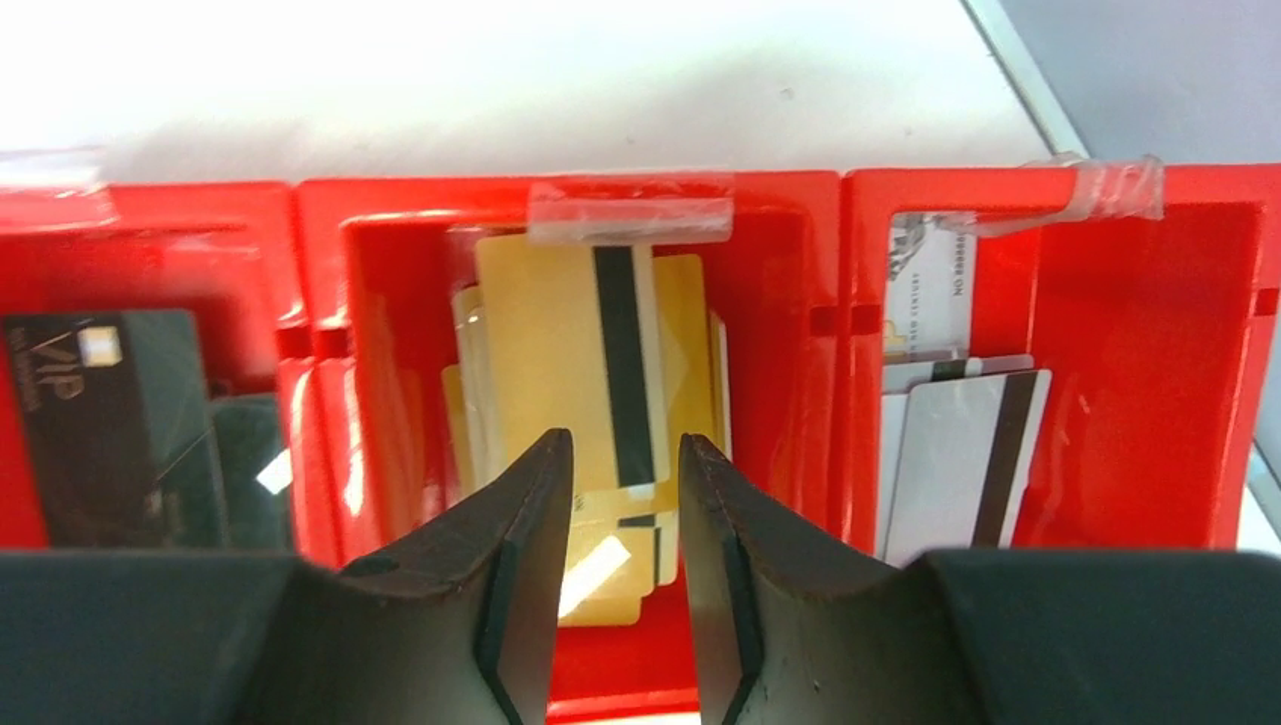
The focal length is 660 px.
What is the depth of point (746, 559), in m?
0.07
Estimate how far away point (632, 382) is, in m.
0.21
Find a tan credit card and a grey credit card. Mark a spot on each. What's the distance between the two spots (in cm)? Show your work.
Tan credit card: pixel (576, 366), depth ≈ 20.8 cm
Grey credit card: pixel (972, 426), depth ≈ 23.0 cm
Difference across the image ≈ 13.9 cm
Depth difference = 23.0 − 20.8 = 2.2 cm
Straight-line distance = √(difference across the image² + depth difference²) = √(13.9² + 2.2²) = 14.1 cm
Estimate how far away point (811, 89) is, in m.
0.22
